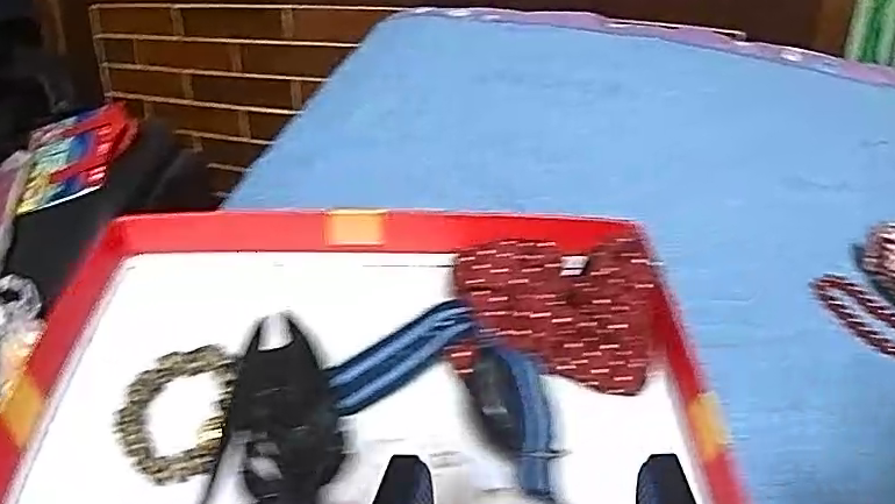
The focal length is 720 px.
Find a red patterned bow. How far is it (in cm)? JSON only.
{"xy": [586, 319], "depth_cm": 28.3}
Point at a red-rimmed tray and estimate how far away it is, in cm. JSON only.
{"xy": [50, 503], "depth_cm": 20.9}
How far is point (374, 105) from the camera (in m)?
0.518
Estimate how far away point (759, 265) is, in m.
0.386
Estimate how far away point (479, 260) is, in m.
0.307
